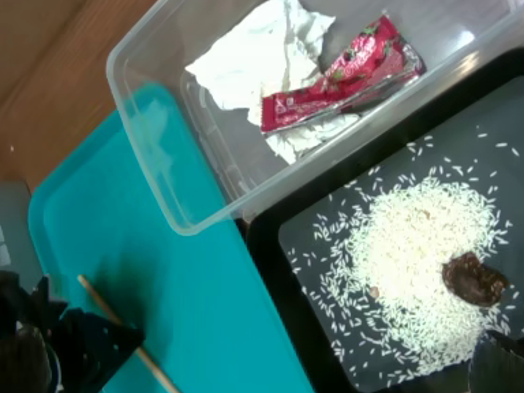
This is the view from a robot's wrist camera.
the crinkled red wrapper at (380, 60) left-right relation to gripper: Right
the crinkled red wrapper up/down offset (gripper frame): Up 1.9 cm
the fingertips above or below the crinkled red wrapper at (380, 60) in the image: Below
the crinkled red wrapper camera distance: 35.0 cm
